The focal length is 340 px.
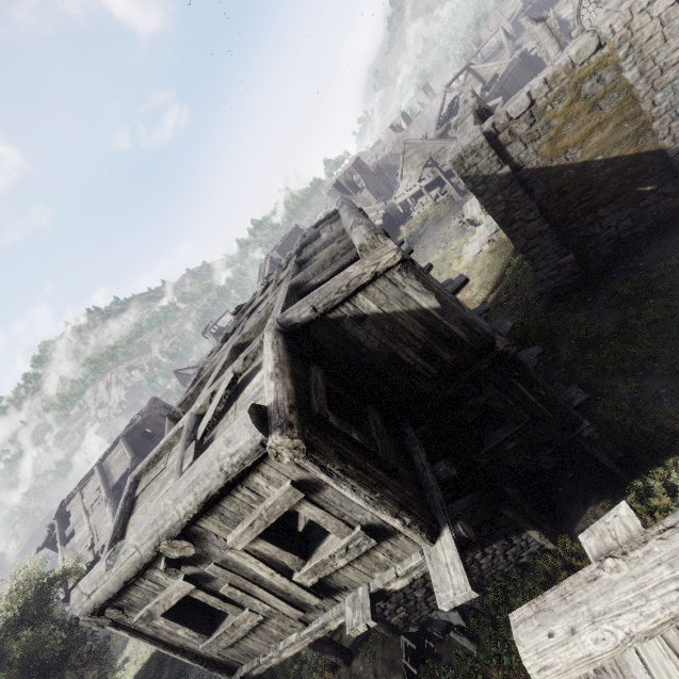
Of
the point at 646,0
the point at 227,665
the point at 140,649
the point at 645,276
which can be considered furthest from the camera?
the point at 140,649

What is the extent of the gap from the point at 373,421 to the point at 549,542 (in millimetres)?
5889

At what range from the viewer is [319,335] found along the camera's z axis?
19.5 feet

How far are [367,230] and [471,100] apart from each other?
14218mm

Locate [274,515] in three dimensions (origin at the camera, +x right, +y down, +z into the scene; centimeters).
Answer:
(-80, 217, 423)

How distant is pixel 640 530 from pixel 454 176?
128 feet

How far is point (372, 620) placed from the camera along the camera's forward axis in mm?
4549

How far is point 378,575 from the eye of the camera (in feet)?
16.0

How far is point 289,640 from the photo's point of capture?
5413 millimetres

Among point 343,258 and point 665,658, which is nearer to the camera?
point 665,658

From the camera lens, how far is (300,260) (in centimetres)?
978

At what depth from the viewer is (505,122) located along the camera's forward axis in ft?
35.6

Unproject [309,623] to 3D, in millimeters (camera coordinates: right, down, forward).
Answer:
(-463, 4390, 5302)

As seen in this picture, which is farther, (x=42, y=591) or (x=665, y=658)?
(x=42, y=591)

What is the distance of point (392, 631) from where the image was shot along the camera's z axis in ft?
30.2

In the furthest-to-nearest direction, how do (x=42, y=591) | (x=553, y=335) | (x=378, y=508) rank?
(x=42, y=591) > (x=553, y=335) > (x=378, y=508)

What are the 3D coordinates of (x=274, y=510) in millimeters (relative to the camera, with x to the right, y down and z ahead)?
(-797, 2085, 4187)

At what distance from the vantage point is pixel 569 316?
13312mm

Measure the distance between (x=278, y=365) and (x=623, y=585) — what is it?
3.97 metres

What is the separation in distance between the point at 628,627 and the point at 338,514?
3058 mm

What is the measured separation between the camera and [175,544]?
443 cm

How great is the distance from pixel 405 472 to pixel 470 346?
2464mm
